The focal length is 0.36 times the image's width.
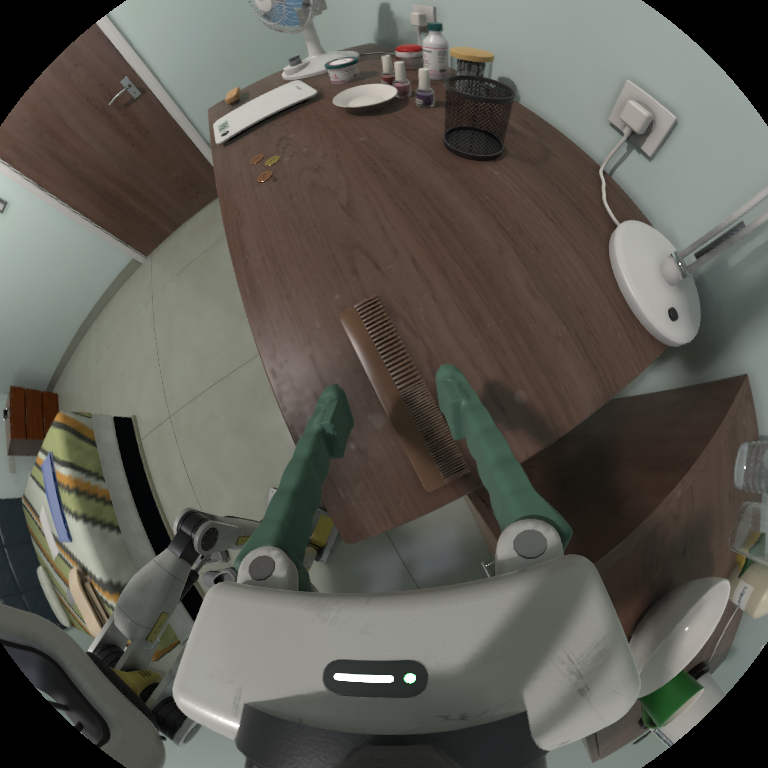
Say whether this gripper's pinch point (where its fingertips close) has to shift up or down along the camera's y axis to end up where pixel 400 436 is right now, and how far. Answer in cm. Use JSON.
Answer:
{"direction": "down", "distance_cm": 3.3}

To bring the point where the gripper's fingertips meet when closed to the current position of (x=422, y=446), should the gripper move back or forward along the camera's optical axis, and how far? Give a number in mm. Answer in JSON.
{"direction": "forward", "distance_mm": 44}

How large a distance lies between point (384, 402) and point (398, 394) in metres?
0.013

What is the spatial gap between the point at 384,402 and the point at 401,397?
15mm

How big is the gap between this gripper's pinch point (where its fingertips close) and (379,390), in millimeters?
55

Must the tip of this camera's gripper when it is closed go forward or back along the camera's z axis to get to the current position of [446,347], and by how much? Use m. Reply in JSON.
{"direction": "forward", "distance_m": 0.056}

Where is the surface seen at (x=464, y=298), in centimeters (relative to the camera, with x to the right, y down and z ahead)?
(7.3, -7.7, 23.7)

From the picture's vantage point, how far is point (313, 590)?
0.075m

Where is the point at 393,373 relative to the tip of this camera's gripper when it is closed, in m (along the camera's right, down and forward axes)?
(0.002, -0.018, 0.055)

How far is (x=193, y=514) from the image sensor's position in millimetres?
506

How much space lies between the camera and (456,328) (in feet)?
0.767

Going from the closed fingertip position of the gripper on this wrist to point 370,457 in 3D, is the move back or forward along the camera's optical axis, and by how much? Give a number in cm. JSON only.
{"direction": "forward", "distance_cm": 5.2}

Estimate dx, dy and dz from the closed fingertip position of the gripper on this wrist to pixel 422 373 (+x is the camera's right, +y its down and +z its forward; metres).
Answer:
(0.026, -0.018, 0.056)

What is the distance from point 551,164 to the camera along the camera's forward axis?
0.248 m

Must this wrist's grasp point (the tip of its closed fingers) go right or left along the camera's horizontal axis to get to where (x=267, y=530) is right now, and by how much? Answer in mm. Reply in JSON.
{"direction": "left", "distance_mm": 46}

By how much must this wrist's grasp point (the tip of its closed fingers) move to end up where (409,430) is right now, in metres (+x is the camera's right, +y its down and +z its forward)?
(0.015, 0.028, 0.047)

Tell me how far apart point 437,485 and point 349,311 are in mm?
168

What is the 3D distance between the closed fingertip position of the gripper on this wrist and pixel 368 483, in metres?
0.091

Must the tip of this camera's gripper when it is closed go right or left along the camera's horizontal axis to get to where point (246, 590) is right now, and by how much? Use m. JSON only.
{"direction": "left", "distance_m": 0.040}

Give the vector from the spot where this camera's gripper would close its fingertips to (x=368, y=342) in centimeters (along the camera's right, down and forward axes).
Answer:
(-1.9, -4.5, 6.1)
